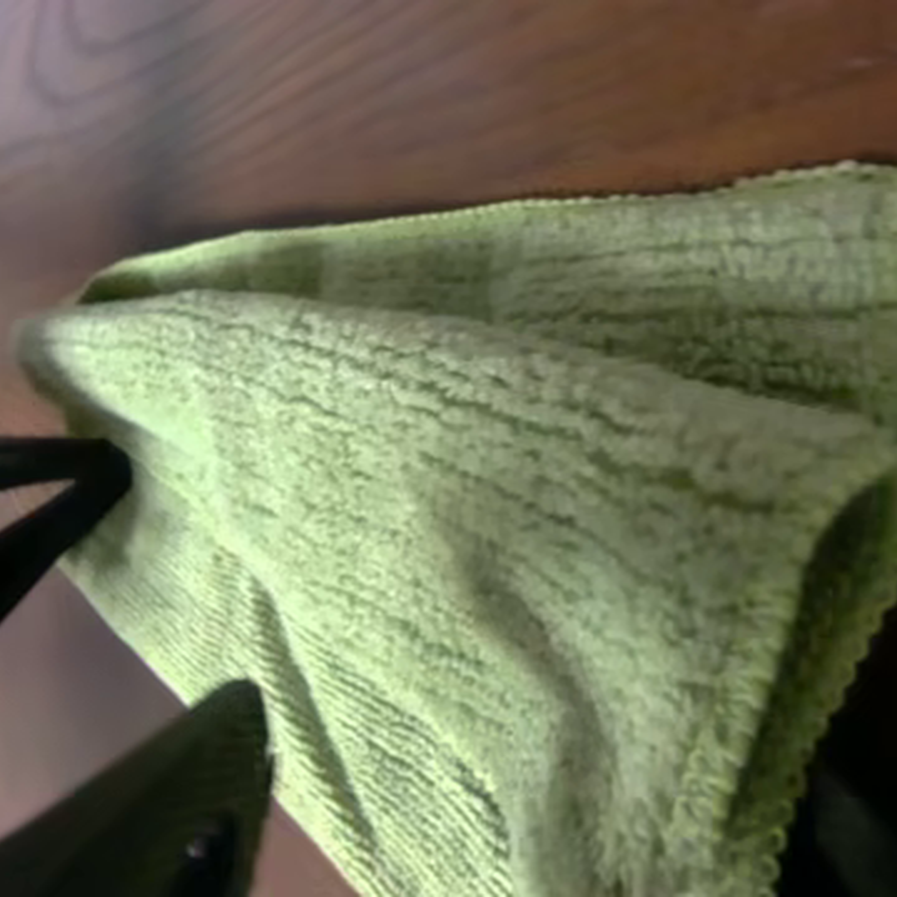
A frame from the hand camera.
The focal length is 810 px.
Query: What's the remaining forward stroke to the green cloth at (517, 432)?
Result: 2.2 centimetres
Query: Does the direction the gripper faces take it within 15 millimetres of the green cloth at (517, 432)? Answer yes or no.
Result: no
